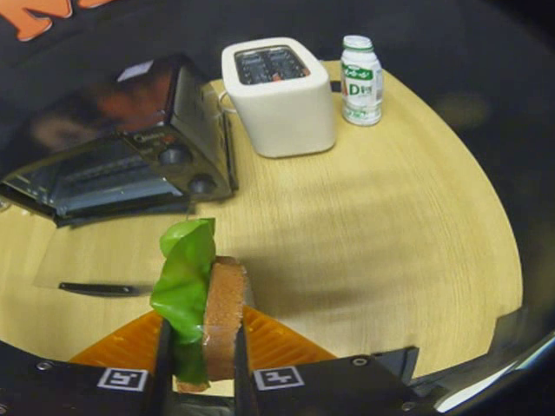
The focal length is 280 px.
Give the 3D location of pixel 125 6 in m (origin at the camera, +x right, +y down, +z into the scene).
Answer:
(-0.305, -0.558, 0.429)

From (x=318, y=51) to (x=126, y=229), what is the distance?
668 mm

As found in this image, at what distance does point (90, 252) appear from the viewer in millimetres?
388

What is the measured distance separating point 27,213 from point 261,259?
22.88 inches

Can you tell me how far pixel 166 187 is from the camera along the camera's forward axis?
1.267 ft

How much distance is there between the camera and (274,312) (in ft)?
0.995

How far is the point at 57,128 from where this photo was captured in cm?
27.5

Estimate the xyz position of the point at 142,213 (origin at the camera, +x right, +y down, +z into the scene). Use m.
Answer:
(-0.211, 0.009, 0.413)

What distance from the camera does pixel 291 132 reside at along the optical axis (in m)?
0.360

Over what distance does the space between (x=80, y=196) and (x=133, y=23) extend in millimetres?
512

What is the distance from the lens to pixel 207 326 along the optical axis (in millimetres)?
113

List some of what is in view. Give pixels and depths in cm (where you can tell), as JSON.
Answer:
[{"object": "counter", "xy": [377, 235], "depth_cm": 34.1}, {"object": "small bottle", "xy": [361, 81], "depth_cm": 34.6}, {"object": "toaster oven", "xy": [125, 148]}, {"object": "white toaster", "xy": [280, 96], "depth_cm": 29.6}, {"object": "food", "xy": [203, 296], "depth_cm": 12.6}]

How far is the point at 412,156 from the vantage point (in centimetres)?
40.1

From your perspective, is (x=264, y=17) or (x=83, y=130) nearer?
(x=83, y=130)

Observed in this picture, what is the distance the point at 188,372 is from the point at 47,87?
94.2 cm

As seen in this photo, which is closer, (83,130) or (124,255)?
(83,130)

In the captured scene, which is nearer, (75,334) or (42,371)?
(42,371)

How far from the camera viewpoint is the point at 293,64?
1.016 ft
